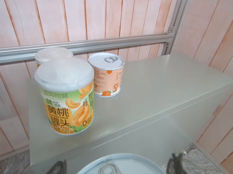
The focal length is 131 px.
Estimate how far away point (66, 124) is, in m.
0.184
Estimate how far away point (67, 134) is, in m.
0.196
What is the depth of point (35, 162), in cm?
16.8
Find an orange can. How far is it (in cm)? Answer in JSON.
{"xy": [106, 75], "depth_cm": 24.7}
